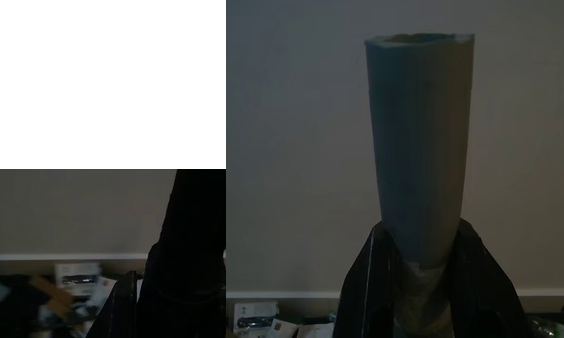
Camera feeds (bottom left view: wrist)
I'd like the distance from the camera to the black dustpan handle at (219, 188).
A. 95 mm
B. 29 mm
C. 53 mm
C. 53 mm
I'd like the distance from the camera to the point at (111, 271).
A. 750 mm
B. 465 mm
A. 750 mm
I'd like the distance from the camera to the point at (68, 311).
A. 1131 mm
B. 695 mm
B. 695 mm
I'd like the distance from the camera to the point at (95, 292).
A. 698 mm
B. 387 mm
A. 698 mm
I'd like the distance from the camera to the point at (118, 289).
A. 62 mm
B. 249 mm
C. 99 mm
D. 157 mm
C. 99 mm
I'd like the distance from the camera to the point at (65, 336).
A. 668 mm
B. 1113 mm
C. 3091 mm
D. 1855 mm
A. 668 mm
